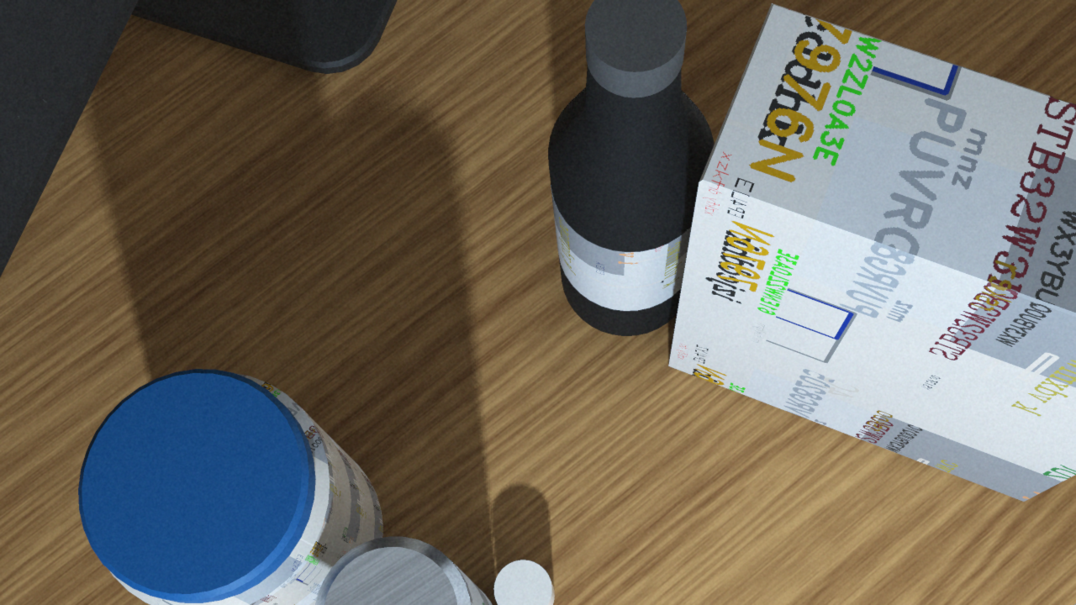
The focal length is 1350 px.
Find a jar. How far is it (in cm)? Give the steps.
Location: (221, 494)
Endpoints: (129, 591), (307, 413)
Apparent size = sqrt((307 - 129)**2 + (591 - 413)**2) = 252 px
Actual size ~ 8.4 cm
Depth = focal length * actual size / apparent size = 1350 * 8.4 / 252 = 45.0 cm
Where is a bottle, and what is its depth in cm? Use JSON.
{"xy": [628, 169], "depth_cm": 45.2}
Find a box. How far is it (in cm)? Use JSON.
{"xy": [891, 255], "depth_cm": 39.0}
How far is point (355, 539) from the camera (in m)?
0.524
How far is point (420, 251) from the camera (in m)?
0.626
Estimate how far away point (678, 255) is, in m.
0.522
